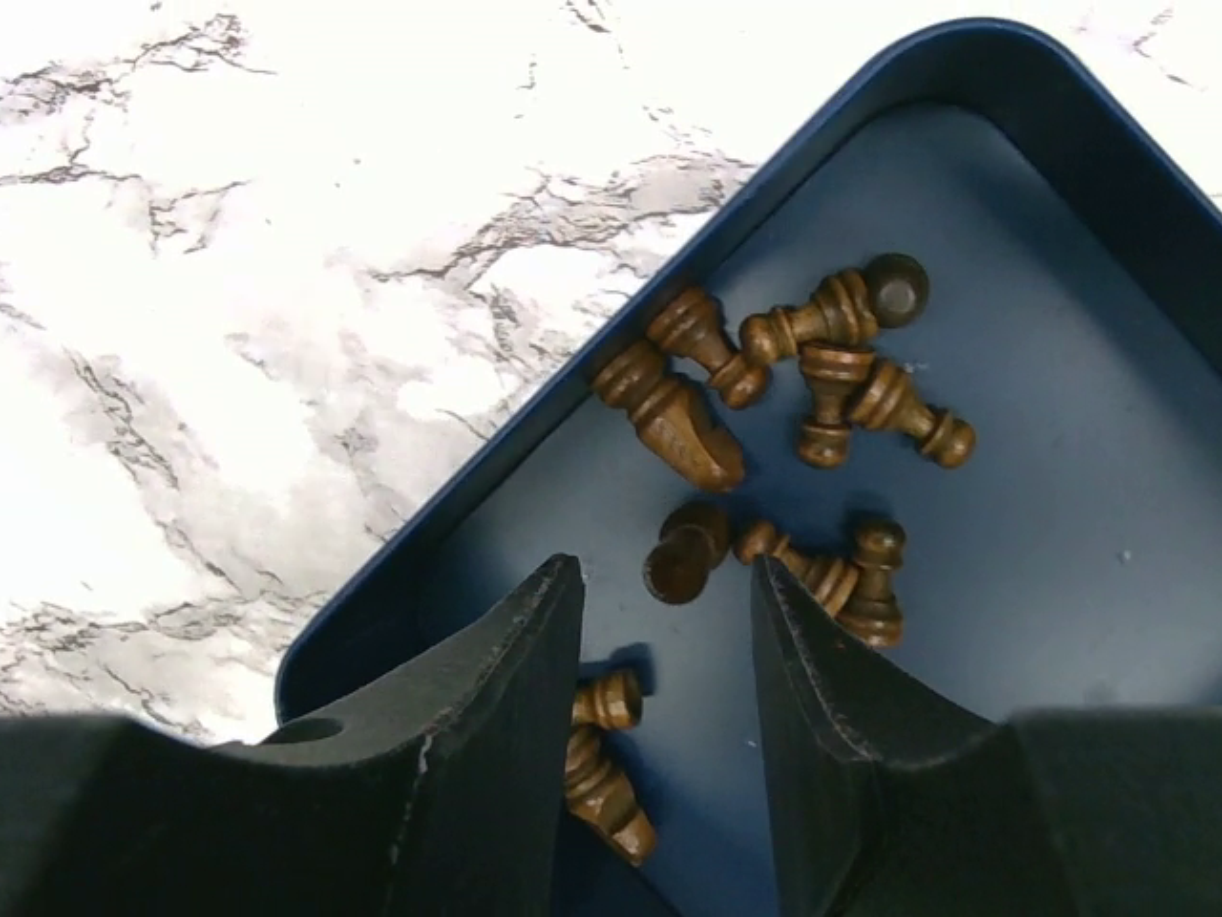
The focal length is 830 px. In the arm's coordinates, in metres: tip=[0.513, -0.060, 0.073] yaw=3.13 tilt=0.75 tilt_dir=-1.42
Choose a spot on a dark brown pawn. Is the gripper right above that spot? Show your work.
Dark brown pawn: at (694, 535)
Going straight down, the gripper lands at: (687, 542)
Offset right in the picture ≈ 0.001 m
Offset up in the picture ≈ 0.001 m
Picture right, in the arm's axes = (cos(yaw), sin(yaw)) = (cos(3.13), sin(3.13)) = (-1.000, 0.012)
Picture up, in the arm's axes = (-sin(yaw), cos(yaw)) = (-0.012, -1.000)
Move = offset right * picture right + offset up * picture up = 0.001 * (-1.000, 0.012) + 0.001 * (-0.012, -1.000) = (-0.001, -0.001) m
Goal = tip + move = (0.513, -0.060) + (-0.001, -0.001) = (0.512, -0.061) m
Distance to move = sqrt((-0.001)^2 + (-0.001)^2) = 0.001 m
Lined up (within 0.02 m)? 0.001 < 0.02, so yes
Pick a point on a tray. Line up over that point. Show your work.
Tray: at (1205, 539)
Going straight down, the gripper lands at: (687, 542)
Offset right in the picture ≈ 0.112 m
Offset up in the picture ≈ -0.002 m
Picture right, in the arm's axes = (cos(yaw), sin(yaw)) = (cos(3.13), sin(3.13)) = (-1.000, 0.012)
Picture up, in the arm's axes = (-sin(yaw), cos(yaw)) = (-0.012, -1.000)
Move = offset right * picture right + offset up * picture up = 0.112 * (-1.000, 0.012) + (-0.002) * (-0.012, -1.000) = (-0.112, 0.003) m
Goal = tip + move = (0.513, -0.060) + (-0.112, 0.003) = (0.401, -0.057) m
Distance to move = sqrt((-0.112)^2 + 0.003^2) = 0.112 m
Lined up to begin with (within 0.02 m)? 0.112 >= 0.02, so no
